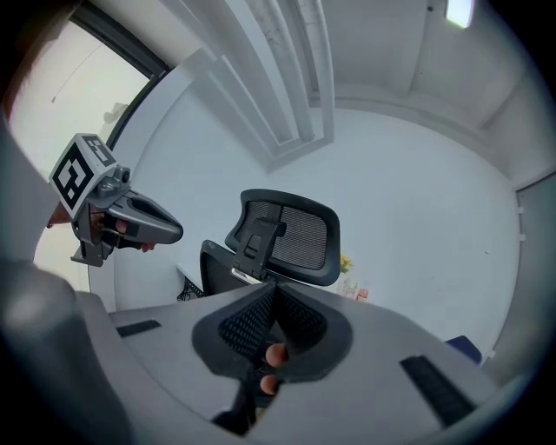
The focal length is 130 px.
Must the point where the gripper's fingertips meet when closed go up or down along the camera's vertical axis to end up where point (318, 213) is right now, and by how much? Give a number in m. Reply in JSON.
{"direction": "up", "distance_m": 0.067}

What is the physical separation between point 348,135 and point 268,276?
1.339 metres

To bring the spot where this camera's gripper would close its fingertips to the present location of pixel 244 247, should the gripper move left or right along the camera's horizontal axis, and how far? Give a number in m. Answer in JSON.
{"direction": "left", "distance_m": 0.065}

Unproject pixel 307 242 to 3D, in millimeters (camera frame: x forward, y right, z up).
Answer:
(287, 63, -49)

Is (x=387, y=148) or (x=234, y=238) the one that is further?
(x=387, y=148)

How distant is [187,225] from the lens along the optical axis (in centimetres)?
64.5

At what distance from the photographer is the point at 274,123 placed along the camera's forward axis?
3.223 feet

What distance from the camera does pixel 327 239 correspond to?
0.276m

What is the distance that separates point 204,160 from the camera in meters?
0.636

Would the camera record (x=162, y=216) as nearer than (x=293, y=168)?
Yes

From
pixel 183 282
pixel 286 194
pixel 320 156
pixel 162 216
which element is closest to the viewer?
pixel 162 216

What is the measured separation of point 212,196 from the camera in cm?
75.0

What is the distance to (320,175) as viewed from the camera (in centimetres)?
100.4

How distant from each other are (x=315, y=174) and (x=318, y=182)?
0.082 metres

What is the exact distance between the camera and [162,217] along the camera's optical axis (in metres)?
0.134

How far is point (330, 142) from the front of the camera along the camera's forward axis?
981 millimetres

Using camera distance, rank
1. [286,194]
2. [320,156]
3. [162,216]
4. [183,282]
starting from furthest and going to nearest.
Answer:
[320,156], [183,282], [286,194], [162,216]

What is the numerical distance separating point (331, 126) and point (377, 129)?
0.586m

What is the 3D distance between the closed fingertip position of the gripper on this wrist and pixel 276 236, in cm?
16.4

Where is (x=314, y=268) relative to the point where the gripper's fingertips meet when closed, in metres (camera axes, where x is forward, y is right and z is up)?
(0.166, 0.084, -0.052)

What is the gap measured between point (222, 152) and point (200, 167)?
0.593 ft

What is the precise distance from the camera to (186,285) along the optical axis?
0.647 metres

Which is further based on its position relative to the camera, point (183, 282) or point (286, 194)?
point (183, 282)

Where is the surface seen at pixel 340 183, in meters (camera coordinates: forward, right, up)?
(0.941, 0.480, 0.282)

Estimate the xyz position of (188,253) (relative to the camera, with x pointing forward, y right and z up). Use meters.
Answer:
(0.677, -0.540, -0.197)

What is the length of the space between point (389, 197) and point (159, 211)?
1201mm

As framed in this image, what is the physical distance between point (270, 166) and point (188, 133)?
0.758m
